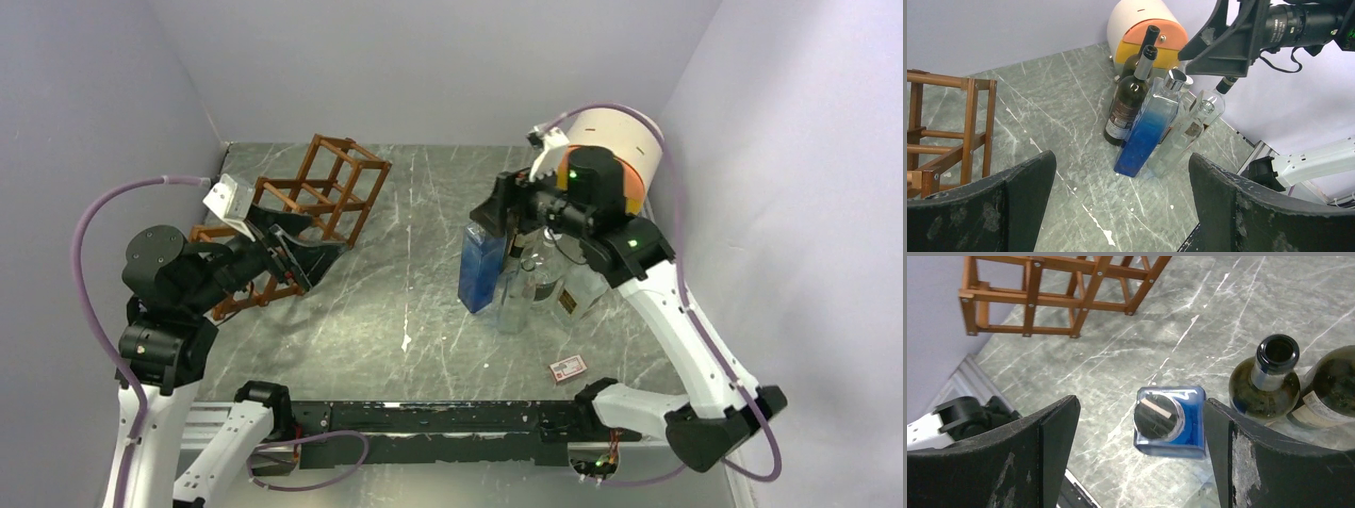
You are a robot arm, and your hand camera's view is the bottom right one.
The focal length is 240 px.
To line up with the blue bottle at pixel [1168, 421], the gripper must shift right.
